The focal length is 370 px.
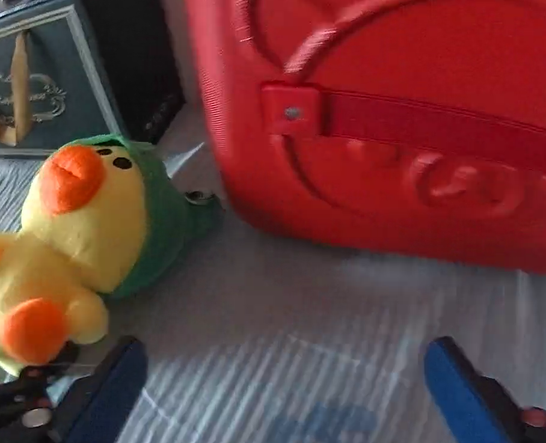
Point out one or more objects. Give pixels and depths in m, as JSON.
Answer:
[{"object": "red hard-shell case", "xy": [450, 89], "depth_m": 0.129}, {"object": "duck", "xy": [65, 246], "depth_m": 0.183}, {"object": "round table", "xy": [323, 306], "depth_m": 0.236}]

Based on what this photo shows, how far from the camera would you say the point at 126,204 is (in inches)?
7.64

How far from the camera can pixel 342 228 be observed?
0.700 ft

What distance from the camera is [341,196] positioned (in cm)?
19.3

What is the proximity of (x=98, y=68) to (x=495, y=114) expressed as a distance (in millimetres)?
265

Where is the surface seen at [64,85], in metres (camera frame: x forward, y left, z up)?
(0.261, 0.176, 0.115)

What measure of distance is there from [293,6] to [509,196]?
0.447 ft

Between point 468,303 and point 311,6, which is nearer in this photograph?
point 311,6

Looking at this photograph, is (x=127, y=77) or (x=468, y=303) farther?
(x=127, y=77)

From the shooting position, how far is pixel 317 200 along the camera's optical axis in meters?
0.200

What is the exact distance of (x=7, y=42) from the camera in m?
0.226

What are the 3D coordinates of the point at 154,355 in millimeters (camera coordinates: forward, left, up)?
(221, 77, -86)

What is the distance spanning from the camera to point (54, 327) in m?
0.164

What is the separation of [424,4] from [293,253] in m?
0.188

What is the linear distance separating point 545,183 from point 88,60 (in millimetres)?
308

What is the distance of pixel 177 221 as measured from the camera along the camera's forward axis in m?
0.228

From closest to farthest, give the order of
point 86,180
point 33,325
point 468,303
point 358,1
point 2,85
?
point 358,1, point 33,325, point 86,180, point 468,303, point 2,85

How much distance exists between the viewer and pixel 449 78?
12.6 cm
